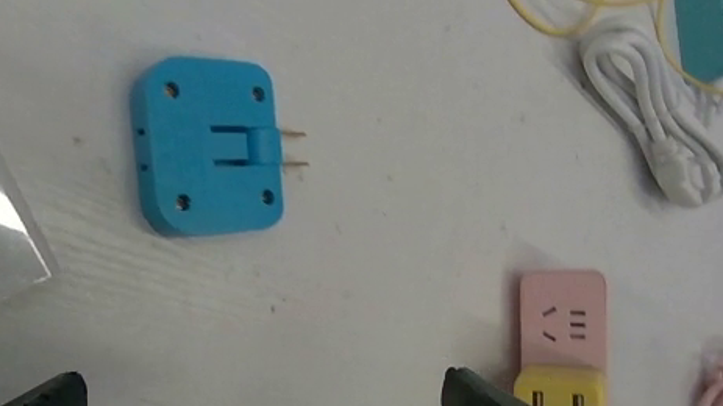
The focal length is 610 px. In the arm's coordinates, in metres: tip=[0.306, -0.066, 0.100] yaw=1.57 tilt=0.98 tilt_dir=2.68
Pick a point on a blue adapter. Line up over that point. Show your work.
Blue adapter: at (203, 149)
Spot straight below the gripper: (137, 342)
Gap right in the image: about 0.019 m
Gap up in the image: about 0.070 m
Image right, in the arm's axes = (cos(yaw), sin(yaw)) = (cos(1.57), sin(1.57)) = (0.001, 1.000)
Image up, in the arm's axes = (-sin(yaw), cos(yaw)) = (-1.000, 0.001)
Move = gap right * image right + gap up * image up = 0.019 * (0.001, 1.000) + 0.070 * (-1.000, 0.001) = (-0.070, 0.019) m
New position = tip + move = (0.306, -0.066) + (-0.070, 0.019) = (0.236, -0.047) m
Length of the move = sqrt((-0.070)^2 + 0.019^2) = 0.073 m
Lined up before moving (within 0.02 m)? 0.073 >= 0.02, so no
